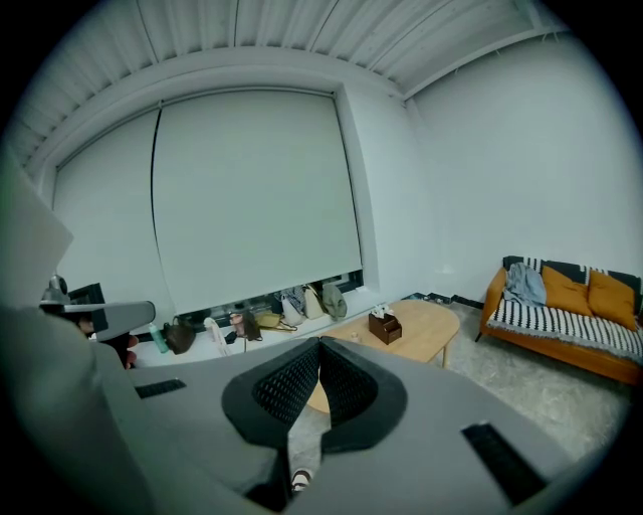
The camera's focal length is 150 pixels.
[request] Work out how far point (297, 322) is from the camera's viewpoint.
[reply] 1.09 metres
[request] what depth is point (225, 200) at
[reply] 1.00 metres
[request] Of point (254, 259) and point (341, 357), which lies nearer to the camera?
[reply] point (341, 357)
